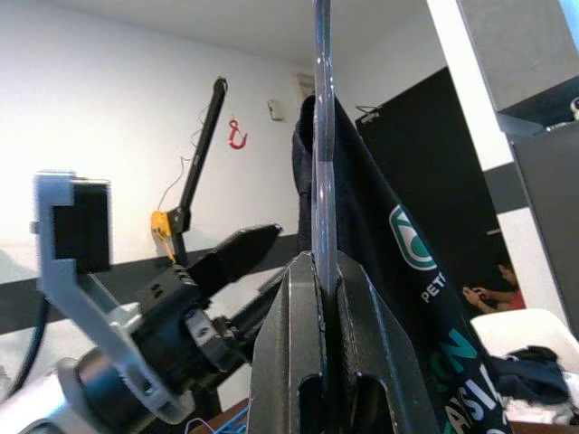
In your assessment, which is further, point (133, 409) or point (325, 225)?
point (133, 409)

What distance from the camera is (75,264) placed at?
0.534ft

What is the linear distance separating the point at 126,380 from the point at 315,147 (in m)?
0.15

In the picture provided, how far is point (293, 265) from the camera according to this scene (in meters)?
0.09

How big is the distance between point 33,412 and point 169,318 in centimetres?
7.1

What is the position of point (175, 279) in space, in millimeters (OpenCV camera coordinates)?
(-64, 37, 202)

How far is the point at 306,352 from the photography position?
0.07m

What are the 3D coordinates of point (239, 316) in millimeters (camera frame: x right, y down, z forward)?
(-29, 59, 209)

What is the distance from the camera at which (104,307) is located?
0.18 meters

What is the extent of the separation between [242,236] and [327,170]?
6.50 inches

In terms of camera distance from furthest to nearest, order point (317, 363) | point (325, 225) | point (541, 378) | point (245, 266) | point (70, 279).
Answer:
point (541, 378) → point (245, 266) → point (70, 279) → point (325, 225) → point (317, 363)

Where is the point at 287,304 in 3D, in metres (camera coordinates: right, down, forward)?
(-0.001, 0.019, 0.076)

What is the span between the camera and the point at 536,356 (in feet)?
3.17

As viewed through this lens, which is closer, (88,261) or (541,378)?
(88,261)

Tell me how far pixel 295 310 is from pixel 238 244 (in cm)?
17.7

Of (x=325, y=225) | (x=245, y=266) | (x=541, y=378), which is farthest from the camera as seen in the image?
(x=541, y=378)

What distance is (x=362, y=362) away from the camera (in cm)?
6.5

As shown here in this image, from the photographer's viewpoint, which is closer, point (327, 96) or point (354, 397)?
point (354, 397)

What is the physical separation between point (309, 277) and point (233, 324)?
0.446 ft

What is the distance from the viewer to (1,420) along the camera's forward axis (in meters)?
0.17

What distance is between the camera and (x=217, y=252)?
24.1cm

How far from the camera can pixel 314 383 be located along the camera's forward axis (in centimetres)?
6.2

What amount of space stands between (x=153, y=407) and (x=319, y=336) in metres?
0.15
